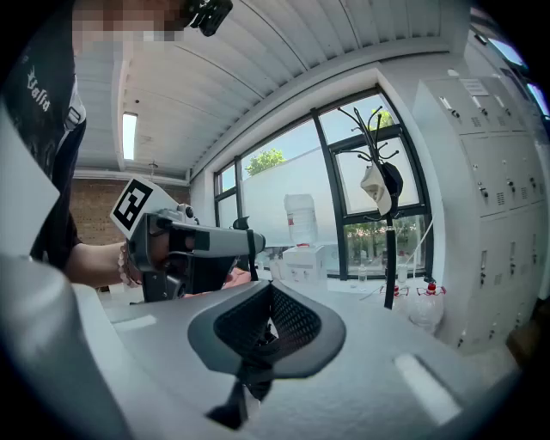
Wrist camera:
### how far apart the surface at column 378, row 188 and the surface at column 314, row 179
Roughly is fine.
1.0 meters

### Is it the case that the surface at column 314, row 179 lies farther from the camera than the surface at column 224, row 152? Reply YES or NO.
NO

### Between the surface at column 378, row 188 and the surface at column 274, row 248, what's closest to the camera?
The surface at column 378, row 188

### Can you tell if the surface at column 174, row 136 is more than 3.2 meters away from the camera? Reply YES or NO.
NO

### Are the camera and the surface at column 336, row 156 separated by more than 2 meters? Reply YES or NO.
NO

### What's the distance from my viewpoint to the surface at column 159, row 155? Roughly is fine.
2.2 meters

